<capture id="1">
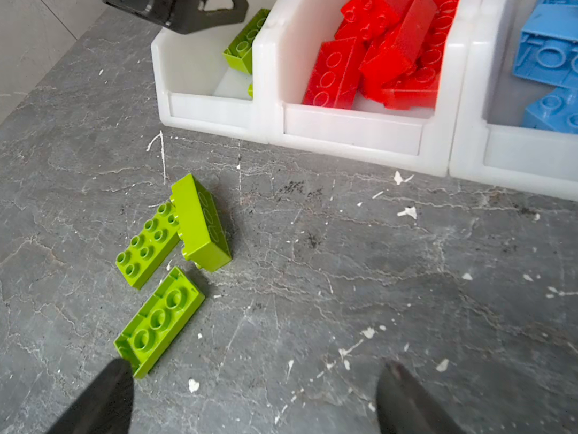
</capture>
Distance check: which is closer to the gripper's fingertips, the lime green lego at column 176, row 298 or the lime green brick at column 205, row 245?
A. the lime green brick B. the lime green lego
A
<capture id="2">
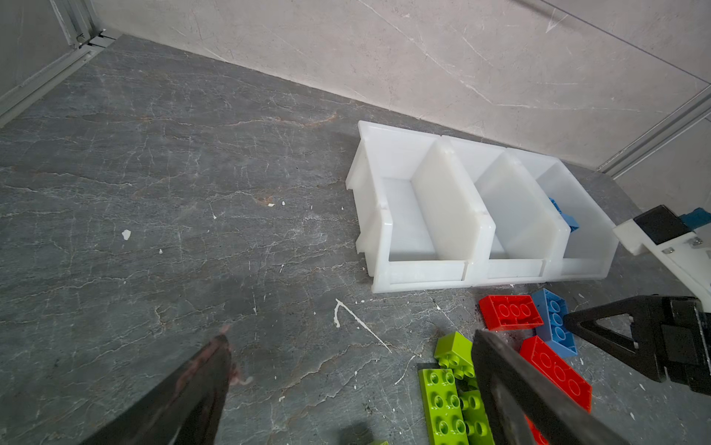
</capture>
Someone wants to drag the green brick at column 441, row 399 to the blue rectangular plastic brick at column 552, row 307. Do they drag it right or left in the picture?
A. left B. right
B
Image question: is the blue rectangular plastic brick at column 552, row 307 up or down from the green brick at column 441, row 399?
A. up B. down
A
